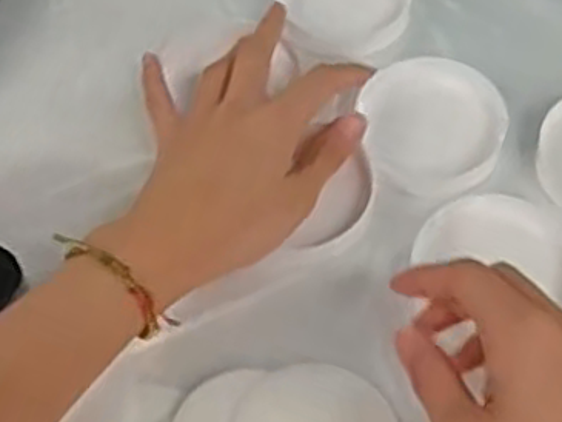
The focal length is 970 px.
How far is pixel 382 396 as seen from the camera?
0.436 m

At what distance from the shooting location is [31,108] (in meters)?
0.530

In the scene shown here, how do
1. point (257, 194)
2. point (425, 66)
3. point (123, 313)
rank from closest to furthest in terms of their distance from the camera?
point (123, 313), point (257, 194), point (425, 66)

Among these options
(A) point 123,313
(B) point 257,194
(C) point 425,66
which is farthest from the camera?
(C) point 425,66

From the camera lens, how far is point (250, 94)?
0.483m

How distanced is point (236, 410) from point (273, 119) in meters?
0.137

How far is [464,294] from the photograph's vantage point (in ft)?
1.204

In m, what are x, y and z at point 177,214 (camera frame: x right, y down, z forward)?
(-0.046, 0.002, 0.438)

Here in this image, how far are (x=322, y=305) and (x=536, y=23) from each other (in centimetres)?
21.7

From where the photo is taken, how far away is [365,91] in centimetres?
50.6

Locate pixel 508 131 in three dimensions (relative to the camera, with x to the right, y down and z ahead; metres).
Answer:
(0.119, -0.042, 0.505)

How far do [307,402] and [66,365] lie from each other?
112mm

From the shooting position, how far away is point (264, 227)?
0.449m

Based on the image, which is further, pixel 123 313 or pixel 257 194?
pixel 257 194

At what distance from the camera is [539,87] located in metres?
0.523

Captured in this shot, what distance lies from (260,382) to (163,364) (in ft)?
0.144

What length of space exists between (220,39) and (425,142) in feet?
0.435

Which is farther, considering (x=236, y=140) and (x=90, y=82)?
(x=90, y=82)

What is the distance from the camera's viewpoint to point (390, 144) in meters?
0.498

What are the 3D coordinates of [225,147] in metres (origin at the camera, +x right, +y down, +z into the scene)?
(-0.026, -0.030, 0.460)

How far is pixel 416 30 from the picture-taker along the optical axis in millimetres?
548

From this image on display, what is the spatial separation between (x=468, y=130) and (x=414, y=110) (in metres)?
0.030

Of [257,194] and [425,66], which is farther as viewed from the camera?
[425,66]
